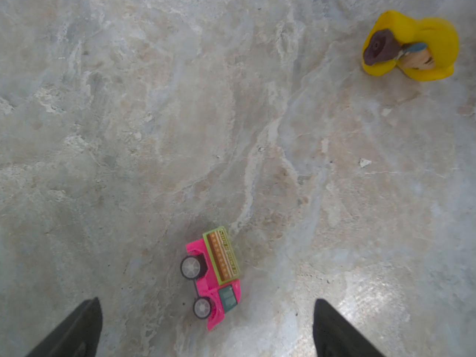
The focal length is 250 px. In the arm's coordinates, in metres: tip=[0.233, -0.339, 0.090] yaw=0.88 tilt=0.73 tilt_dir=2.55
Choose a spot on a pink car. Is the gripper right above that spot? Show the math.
Pink car: at (209, 267)
Where the gripper would land: (210, 288)
Error right in the image ≈ -0.001 m
Error up in the image ≈ 0.011 m
Image right, in the arm's axes = (cos(yaw), sin(yaw)) = (cos(0.88), sin(0.88)) = (0.637, 0.771)
Image up, in the arm's axes = (-sin(yaw), cos(yaw)) = (-0.771, 0.637)
Move = error right × image right + error up × image up = -0.001 × (0.637, 0.771) + 0.011 × (-0.771, 0.637) = (-0.009, 0.006) m
New position = tip + move = (0.233, -0.339) + (-0.009, 0.006) = (0.224, -0.333) m
Distance to move = √((-0.009)² + 0.006²) = 0.011 m
Lined up (within 0.02 m)? 0.011 < 0.02, so yes
